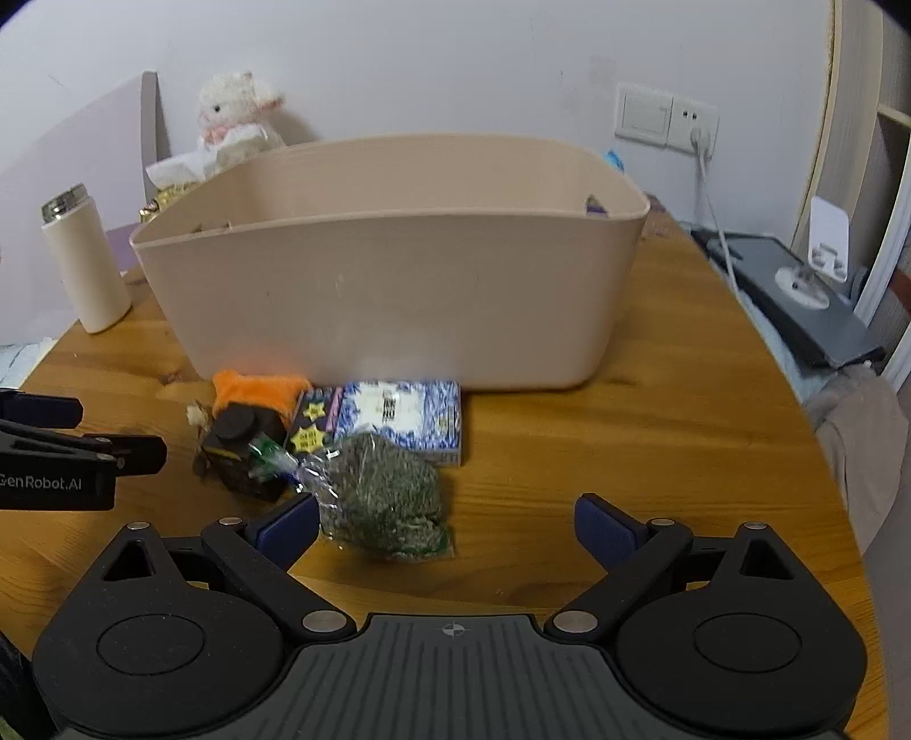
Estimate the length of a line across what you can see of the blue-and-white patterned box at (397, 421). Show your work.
Real size ~ 6.4 cm
Endpoints: (337, 420), (460, 423)
Apparent size = sqrt((460 - 337)**2 + (423 - 420)**2) = 123 px
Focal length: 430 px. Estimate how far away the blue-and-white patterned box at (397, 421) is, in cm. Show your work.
Depth = focal length * real size / apparent size = 430 * 6.4 / 123 = 22.4 cm
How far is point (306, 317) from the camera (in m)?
0.207
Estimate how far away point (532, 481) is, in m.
0.216
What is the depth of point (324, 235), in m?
0.170
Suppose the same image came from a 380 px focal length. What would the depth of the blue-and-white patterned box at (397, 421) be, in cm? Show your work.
Depth = focal length * real size / apparent size = 380 * 6.4 / 123 = 19.8 cm
